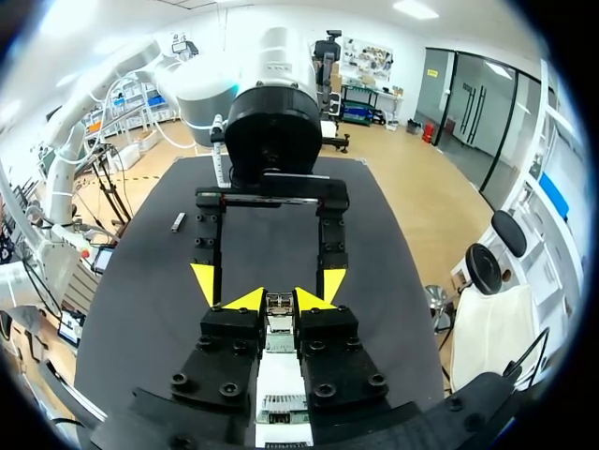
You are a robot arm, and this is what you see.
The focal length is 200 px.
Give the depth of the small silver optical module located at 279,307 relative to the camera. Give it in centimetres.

Roughly 11.7 centimetres from the viewpoint.

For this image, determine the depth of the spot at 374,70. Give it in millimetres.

It's roughly 2871 millimetres from the lens.

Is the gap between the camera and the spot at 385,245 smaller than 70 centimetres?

Yes

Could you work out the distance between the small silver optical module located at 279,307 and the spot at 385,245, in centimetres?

Around 33.4 centimetres.

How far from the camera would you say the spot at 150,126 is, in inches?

Around 124.0 inches.

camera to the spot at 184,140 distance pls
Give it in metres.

2.659 metres, roughly.

